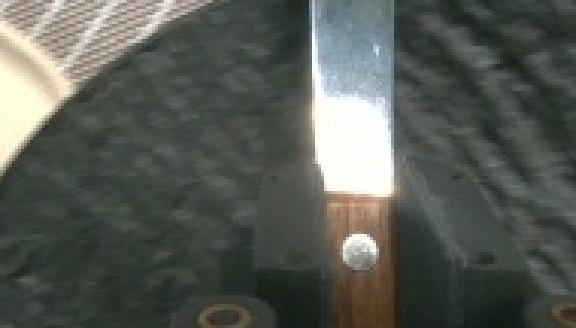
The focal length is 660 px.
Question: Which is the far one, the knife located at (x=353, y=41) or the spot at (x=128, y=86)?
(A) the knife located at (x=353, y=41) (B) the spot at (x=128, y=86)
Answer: B

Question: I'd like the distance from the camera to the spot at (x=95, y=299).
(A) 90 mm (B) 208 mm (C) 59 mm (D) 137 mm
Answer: D

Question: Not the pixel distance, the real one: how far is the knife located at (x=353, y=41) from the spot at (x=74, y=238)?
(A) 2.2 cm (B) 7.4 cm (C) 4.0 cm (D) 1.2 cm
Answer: B

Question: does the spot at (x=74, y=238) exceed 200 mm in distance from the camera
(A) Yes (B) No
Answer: B

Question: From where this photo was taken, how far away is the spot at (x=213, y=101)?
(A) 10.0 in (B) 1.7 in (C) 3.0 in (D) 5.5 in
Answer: D

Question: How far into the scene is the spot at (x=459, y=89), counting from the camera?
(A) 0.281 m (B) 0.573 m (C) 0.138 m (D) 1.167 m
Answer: C

